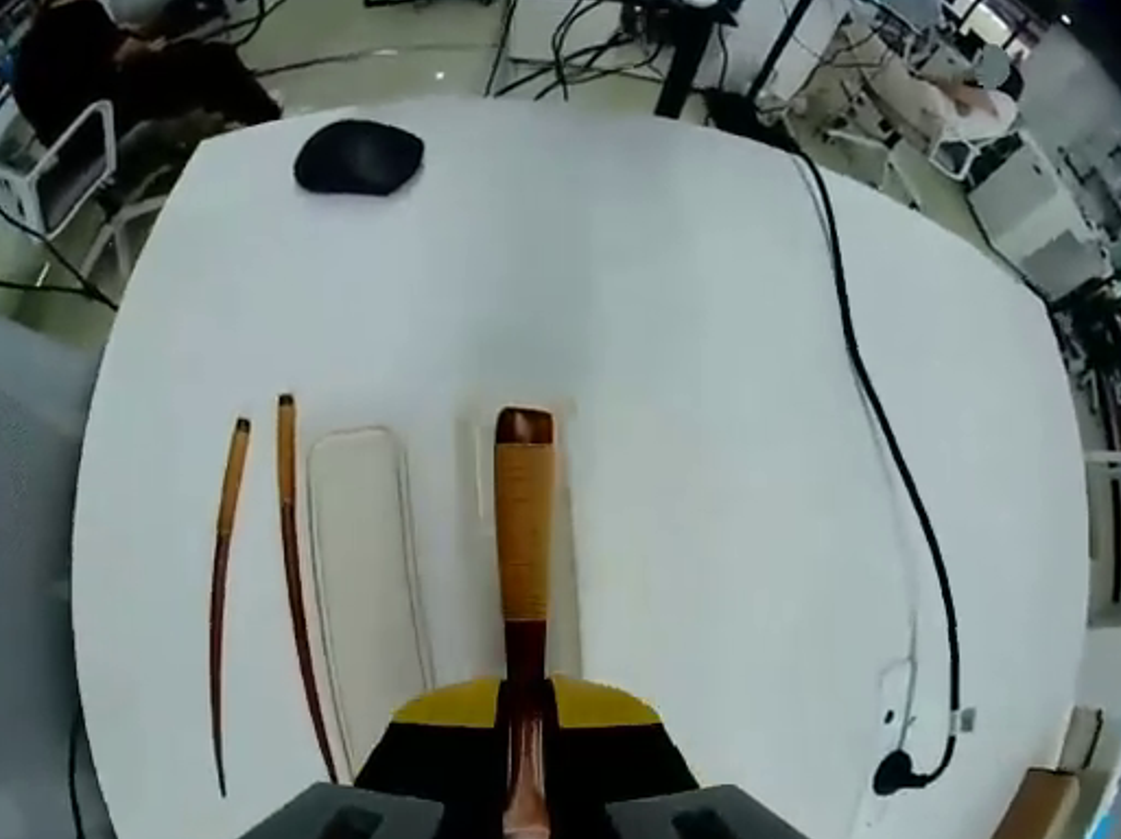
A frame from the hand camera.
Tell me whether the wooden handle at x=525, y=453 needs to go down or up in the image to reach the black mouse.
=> up
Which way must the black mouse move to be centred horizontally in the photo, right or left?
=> right
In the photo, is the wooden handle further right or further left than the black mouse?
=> right
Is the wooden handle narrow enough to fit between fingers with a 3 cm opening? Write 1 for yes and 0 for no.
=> 1
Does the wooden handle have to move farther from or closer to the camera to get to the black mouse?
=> farther
